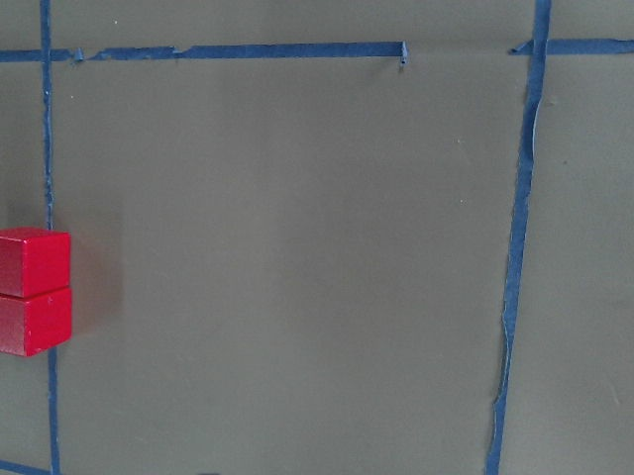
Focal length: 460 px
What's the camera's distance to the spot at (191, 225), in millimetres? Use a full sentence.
From the viewpoint of this photo, the spot at (191, 225) is 384mm away.
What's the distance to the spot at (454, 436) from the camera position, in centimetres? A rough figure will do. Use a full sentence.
The z-distance from the camera to the spot at (454, 436) is 35cm.
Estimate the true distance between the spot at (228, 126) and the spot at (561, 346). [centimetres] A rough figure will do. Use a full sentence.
A string stretched from the spot at (228, 126) to the spot at (561, 346) would measure 30cm.
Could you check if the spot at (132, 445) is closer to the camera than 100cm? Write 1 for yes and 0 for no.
1
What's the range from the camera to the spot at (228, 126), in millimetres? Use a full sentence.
The estimated depth of the spot at (228, 126) from the camera is 367mm.
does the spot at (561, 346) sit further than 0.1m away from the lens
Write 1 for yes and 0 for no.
1
